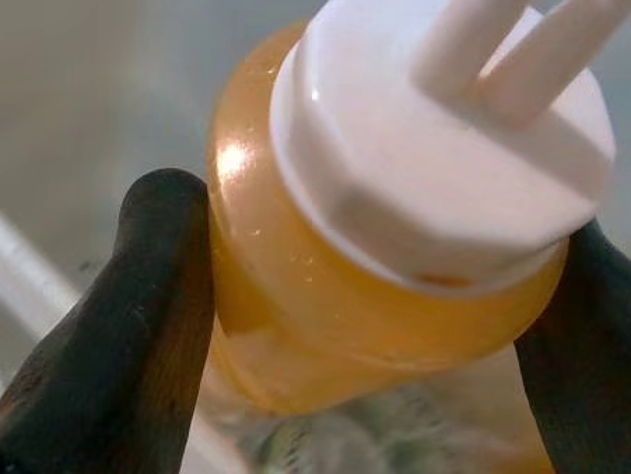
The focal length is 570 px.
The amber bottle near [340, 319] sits 66 mm from the camera.
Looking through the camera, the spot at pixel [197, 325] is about 76 mm away.
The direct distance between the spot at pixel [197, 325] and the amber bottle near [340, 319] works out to 22 mm.
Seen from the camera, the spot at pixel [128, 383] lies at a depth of 58 mm.
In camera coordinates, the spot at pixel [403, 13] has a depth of 64 mm.
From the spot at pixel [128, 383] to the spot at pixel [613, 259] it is 62 mm.
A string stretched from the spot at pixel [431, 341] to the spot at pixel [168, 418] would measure 33 mm.
